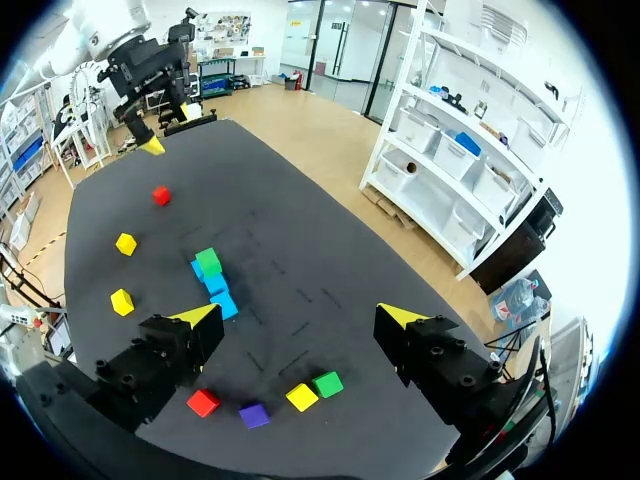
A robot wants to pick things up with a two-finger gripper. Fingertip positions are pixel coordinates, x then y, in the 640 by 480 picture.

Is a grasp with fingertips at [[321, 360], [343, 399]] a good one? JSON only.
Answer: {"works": true}

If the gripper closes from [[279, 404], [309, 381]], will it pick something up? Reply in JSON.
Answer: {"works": false, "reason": "finger_hits_object"}

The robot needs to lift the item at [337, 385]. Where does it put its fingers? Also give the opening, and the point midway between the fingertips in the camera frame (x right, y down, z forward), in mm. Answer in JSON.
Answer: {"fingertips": [[307, 391], [340, 375]], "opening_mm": 53, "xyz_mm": [25, 214, 244]}

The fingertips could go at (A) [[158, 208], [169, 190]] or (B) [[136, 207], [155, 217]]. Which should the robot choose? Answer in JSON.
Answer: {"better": "A", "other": "misses"}

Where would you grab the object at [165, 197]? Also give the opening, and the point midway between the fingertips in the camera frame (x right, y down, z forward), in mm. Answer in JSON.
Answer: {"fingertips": [[152, 204], [173, 193]], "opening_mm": 59, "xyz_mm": [-336, -81, 407]}

